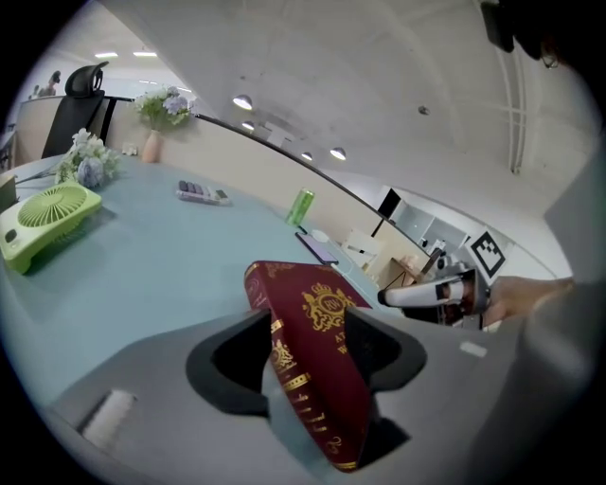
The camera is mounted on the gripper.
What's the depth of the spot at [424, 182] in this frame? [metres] 2.611 metres
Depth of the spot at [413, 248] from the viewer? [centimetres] 149.2 centimetres
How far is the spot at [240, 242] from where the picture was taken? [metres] 0.274 metres
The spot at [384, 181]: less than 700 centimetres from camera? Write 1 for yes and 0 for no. 1
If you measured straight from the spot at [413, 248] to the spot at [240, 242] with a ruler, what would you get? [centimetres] 190.0 centimetres
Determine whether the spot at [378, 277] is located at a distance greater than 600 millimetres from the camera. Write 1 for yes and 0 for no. 1
